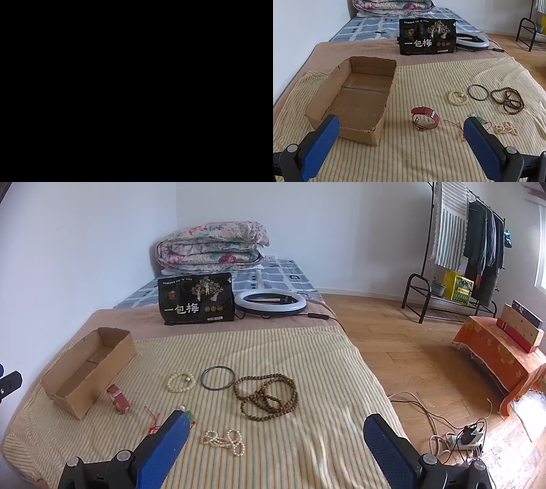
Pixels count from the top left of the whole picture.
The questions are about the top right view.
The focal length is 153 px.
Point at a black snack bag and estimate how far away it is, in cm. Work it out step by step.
Location: (428, 36)
Endpoints: (426, 17), (428, 54)
Span in the image = sqrt((428 - 426)**2 + (54 - 17)**2) = 37 px
True span ~ 14.9 cm
Depth = focal length * true span / span in the image = 153 * 14.9 / 37 = 61.6 cm
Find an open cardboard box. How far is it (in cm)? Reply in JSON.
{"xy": [354, 98], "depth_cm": 40.5}
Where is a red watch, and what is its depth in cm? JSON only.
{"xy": [425, 121], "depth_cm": 33.9}
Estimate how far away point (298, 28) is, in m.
0.535
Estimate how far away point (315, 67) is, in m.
0.546
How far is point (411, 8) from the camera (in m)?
1.255
